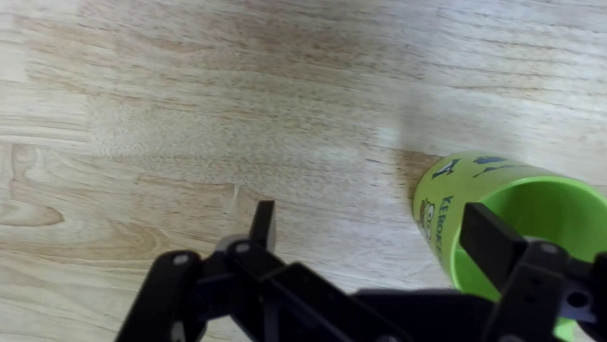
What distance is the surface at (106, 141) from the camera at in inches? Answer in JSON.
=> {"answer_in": 11.3}
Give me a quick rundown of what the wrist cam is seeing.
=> A light wood-grain surface fills most of the view. A green cup with printed lettering and small pictures lies on its side at the right, and the black gripper fingers come in from the bottom, one of them overlapping the cup's opening.
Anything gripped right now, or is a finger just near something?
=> Nothing clearly gripped; one finger is at the cup's opening.
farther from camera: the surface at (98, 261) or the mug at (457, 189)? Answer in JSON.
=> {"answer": "surface at (98, 261)"}
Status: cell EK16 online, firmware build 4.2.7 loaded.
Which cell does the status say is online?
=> Cell EK16 is online.
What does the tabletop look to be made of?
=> It looks like light-coloured wood, or a wood-look laminate.
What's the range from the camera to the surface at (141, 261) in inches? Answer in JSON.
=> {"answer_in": 12.1}
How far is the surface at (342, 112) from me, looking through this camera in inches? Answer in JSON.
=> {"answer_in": 10.4}
